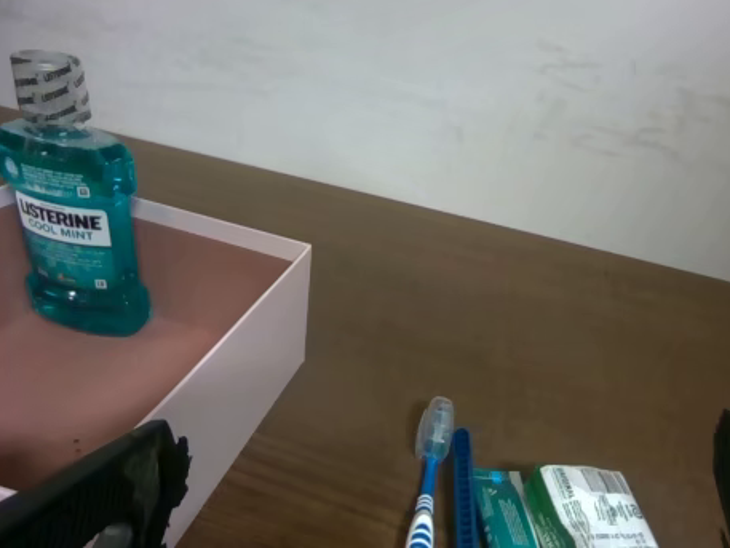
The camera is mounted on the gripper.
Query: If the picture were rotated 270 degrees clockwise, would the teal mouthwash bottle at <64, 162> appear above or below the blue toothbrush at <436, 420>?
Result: Below
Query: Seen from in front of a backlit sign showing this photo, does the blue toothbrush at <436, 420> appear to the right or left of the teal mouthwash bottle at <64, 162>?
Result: Right
